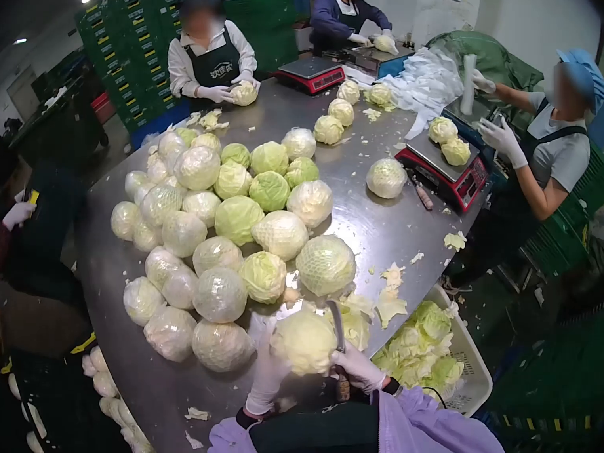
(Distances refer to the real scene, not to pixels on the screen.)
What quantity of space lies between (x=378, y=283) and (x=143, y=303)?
2.056ft

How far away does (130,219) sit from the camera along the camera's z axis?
0.665m

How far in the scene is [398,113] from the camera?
1.057 metres

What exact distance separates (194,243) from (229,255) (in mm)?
105

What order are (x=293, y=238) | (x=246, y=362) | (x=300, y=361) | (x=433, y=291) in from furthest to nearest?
(x=433, y=291) → (x=293, y=238) → (x=246, y=362) → (x=300, y=361)

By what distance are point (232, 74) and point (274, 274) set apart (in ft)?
3.645

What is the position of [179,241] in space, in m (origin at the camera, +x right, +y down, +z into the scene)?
(-0.310, 0.037, 0.561)

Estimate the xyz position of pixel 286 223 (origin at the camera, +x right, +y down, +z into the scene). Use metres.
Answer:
(-0.037, -0.007, 0.594)

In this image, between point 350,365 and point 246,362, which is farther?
point 246,362

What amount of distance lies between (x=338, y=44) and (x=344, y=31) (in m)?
0.098

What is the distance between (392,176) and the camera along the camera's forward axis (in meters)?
0.684

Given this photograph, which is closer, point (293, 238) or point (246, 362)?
point (246, 362)

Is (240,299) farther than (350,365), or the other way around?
(240,299)

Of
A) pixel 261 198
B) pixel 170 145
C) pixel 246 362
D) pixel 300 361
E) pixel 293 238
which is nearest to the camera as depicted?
pixel 300 361

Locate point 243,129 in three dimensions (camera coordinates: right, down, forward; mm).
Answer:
(-295, -498, 1150)

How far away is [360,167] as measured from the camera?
83.6 centimetres

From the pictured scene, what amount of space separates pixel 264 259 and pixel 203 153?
339mm

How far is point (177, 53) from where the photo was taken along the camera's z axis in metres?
0.871

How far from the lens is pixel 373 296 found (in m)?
0.602

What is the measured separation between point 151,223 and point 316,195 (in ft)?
1.522

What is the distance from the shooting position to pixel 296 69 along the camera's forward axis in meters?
1.084

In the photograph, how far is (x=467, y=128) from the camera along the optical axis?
81.0 cm

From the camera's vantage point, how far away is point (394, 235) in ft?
2.296
